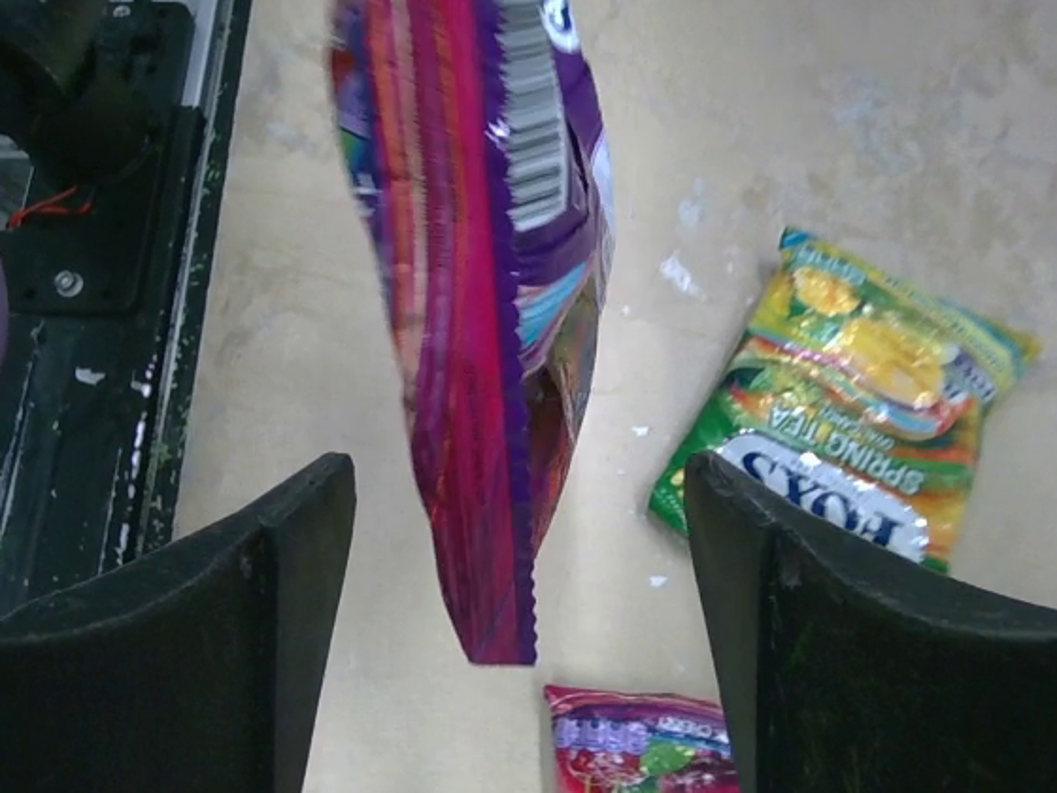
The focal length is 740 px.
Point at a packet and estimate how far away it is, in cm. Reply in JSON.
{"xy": [857, 391], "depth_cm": 33.4}
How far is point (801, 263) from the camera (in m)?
0.36
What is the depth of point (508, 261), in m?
0.10
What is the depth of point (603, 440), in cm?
36.2
